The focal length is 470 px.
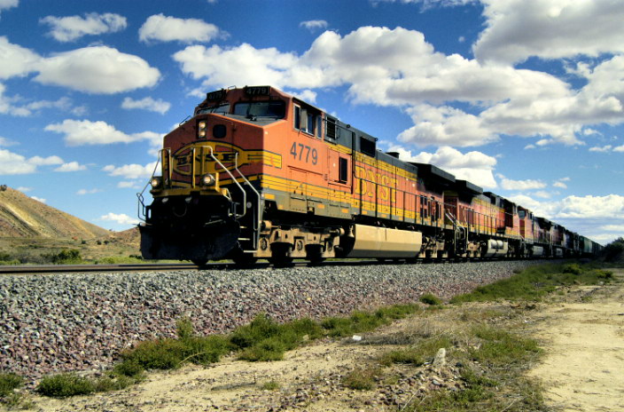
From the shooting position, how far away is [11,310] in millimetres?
5090

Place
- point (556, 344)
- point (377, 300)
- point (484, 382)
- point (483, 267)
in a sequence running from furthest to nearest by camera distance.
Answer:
point (483, 267)
point (377, 300)
point (556, 344)
point (484, 382)

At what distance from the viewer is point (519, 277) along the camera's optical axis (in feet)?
57.2

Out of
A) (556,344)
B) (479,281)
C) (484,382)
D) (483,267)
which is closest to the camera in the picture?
(484,382)

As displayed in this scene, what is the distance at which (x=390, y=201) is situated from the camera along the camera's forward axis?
16.3 metres

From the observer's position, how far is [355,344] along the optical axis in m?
6.80

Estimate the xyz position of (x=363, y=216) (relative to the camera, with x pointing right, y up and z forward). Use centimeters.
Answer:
(161, -32, 1477)

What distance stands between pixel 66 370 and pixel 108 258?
46.5 ft

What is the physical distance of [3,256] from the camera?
19.8 m

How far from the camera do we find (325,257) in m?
12.5

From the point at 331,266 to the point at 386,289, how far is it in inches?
53.5

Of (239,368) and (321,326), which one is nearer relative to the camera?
(239,368)

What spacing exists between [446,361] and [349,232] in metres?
8.17

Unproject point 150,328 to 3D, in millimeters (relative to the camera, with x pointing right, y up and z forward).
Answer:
(-2011, -1526, 5895)

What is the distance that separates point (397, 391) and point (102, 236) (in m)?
61.2

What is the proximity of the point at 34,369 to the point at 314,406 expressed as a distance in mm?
2808

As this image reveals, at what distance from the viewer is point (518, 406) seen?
4.07 metres

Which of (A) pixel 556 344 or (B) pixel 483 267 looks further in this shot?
(B) pixel 483 267

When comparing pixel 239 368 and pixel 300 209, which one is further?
pixel 300 209

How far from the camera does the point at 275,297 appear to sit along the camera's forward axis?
26.2 ft

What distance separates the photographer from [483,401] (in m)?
4.18

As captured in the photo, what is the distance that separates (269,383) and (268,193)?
5549 millimetres

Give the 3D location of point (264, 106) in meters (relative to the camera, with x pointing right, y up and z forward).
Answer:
(-1.08, 2.28, 10.83)
